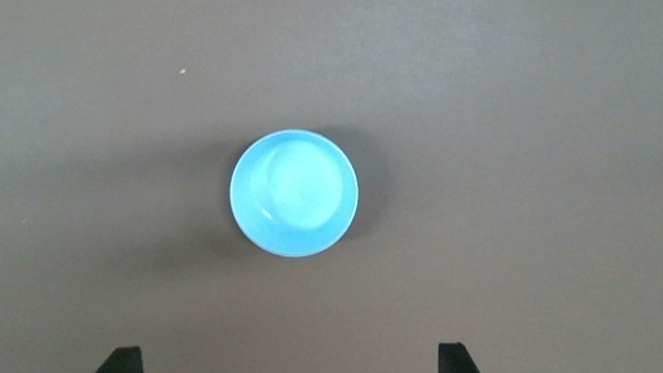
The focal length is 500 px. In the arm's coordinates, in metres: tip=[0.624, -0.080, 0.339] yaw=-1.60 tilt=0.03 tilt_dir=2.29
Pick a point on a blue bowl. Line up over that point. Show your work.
Blue bowl: pixel (293, 188)
Spot straight below the gripper: (318, 183)
Gap right in the picture: about -0.026 m
Gap up in the picture: about -0.005 m
Picture right, in the arm's axes = (cos(yaw), sin(yaw)) = (cos(-1.60), sin(-1.60)) = (-0.029, -1.000)
Picture up, in the arm's axes = (-sin(yaw), cos(yaw)) = (1.000, -0.029)
Move = gap right * picture right + gap up * picture up = -0.026 * (-0.029, -1.000) + (-0.005) * (1.000, -0.029) = (-0.004, 0.026) m
New position = tip + move = (0.624, -0.080) + (-0.004, 0.026) = (0.620, -0.054) m
Distance to move = sqrt((-0.004)^2 + 0.026^2) = 0.026 m
Lined up already (within 0.02 m)? 0.026 >= 0.02, so no
